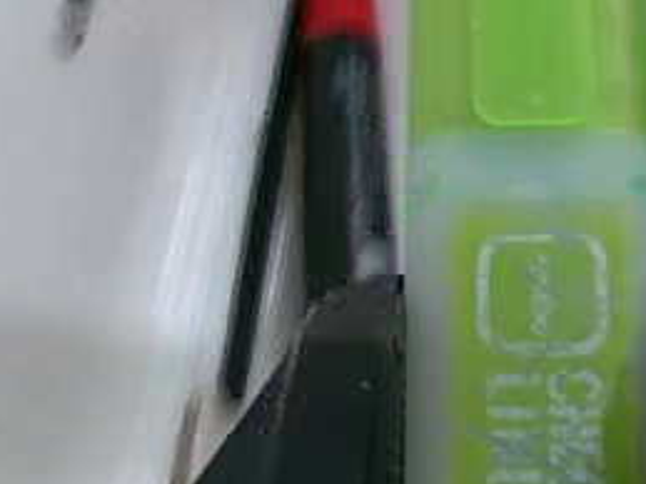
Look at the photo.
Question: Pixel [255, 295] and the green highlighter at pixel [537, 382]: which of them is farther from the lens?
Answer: pixel [255, 295]

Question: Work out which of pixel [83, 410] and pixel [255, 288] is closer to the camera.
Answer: pixel [83, 410]

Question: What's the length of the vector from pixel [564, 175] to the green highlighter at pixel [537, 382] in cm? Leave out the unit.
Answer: 2

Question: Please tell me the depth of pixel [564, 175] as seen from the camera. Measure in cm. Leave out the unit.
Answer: 9

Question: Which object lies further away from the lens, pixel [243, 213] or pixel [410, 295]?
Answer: pixel [243, 213]

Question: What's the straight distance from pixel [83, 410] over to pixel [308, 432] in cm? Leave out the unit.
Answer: 10

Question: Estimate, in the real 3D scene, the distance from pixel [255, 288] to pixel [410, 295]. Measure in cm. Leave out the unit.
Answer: 11

